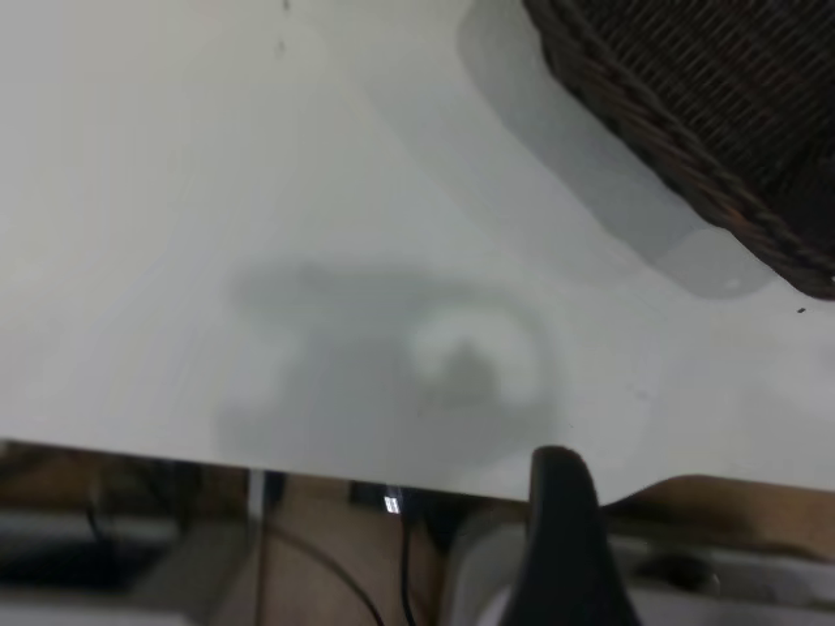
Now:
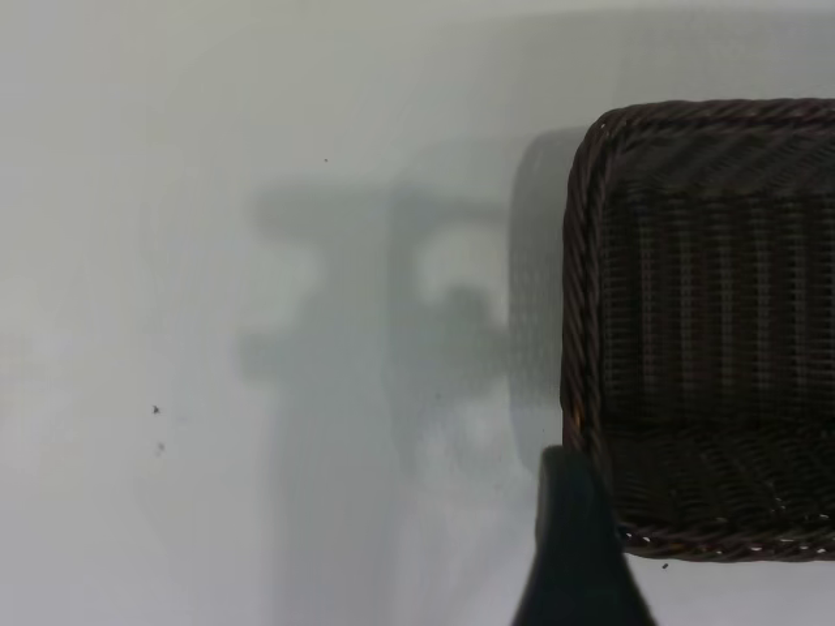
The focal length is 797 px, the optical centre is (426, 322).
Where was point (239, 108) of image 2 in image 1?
out of view
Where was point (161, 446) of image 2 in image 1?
[316, 36]
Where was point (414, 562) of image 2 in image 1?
[545, 225]
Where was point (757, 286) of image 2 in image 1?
out of view
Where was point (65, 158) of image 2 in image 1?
out of view
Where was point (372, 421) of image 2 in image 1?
[535, 70]
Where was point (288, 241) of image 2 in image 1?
out of view
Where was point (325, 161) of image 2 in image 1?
out of view
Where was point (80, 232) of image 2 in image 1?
out of view
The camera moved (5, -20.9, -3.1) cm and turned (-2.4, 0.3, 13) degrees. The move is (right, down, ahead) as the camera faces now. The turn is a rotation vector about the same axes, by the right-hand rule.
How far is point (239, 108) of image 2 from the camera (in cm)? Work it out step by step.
In image 1: out of view, so can't triangulate
Depth by eye ≈ 43.0 cm
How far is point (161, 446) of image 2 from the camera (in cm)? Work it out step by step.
In image 1: (316, 36)
Lens distortion: small
With the camera's turn undone = (316, 36) rotated by (2.4, -0.3, -13) degrees = (244, 31)
Parallax in y = 31 − 446 = -415 px
Pixels from centre = 31 − 322 = -291 px
Depth = (focal length × move down − pixels from centre × move ahead) / parallax = (797 × (-20.9) − (-291) × (-3.1)) / (-415) = (-16657.3 − 902.1) / (-415) = -17559.4 / (-415) = 42.3 cm
